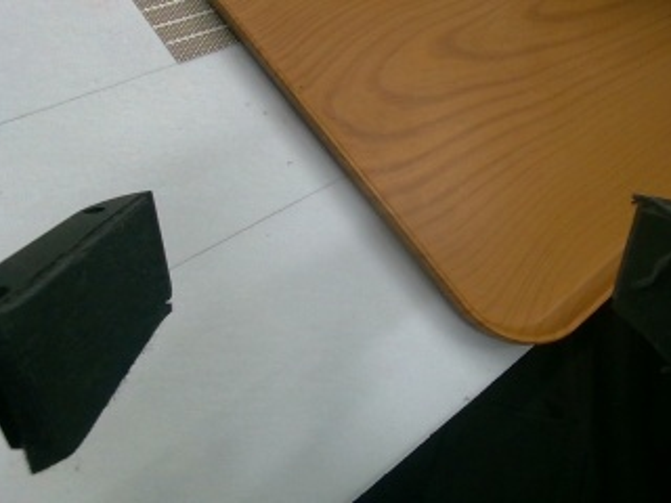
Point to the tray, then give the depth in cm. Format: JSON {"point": [504, 126], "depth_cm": 23}
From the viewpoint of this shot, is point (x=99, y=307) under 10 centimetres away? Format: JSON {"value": true}
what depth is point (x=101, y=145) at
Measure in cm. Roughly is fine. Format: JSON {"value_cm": 20}
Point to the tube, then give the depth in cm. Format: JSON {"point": null, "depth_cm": null}
